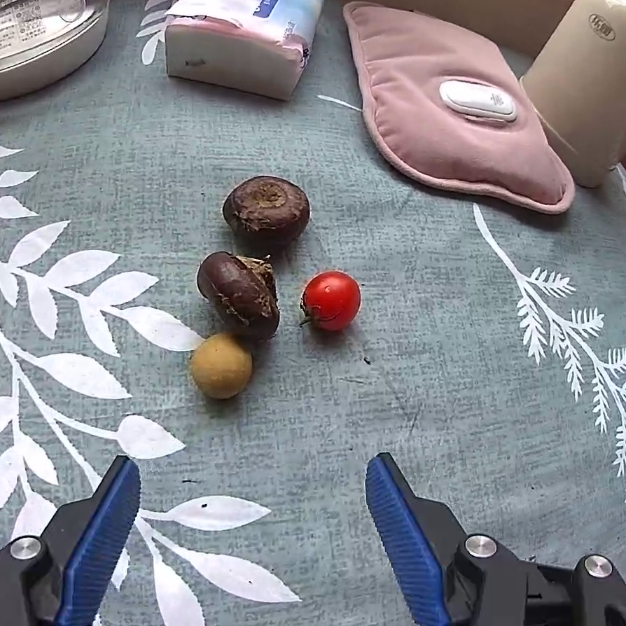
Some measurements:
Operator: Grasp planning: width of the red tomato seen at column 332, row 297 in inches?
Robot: 1.0in
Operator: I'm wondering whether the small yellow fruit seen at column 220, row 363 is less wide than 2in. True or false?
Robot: True
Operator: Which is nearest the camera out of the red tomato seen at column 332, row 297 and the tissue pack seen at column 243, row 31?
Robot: The red tomato
